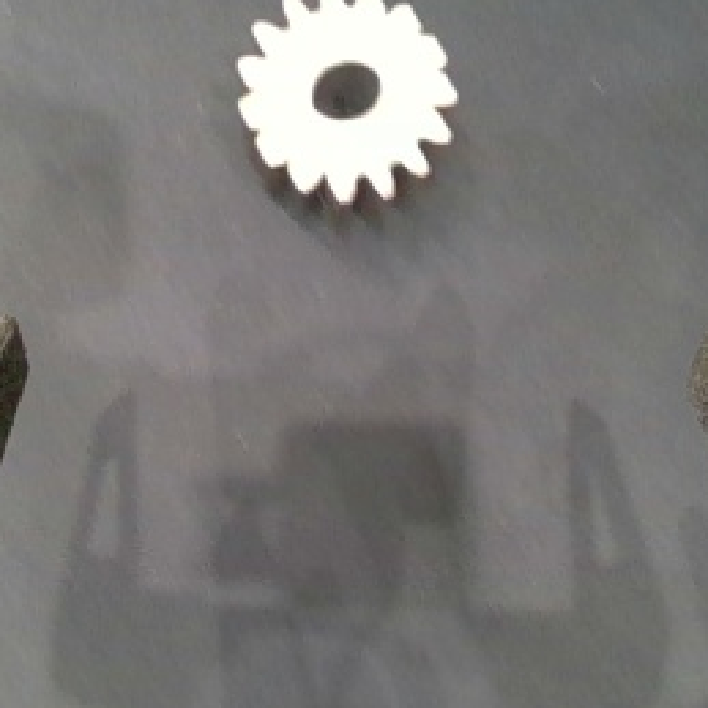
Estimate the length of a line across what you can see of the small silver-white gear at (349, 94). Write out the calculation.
Physical span: about 4.2 cm
Edges: (247, 94), (455, 94)
Apparent span = 455 - 247 = 208 px
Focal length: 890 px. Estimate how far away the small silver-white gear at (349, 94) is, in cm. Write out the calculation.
Depth = focal length * physical span / apparent span = 890 * 4.2 / 208 = 18.0 cm
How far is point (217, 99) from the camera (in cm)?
20.3
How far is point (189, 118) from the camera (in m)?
0.203
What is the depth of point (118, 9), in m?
0.205
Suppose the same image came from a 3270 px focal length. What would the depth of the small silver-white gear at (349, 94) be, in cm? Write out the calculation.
Depth = focal length * physical span / apparent span = 3270 * 4.2 / 208 = 66.0 cm
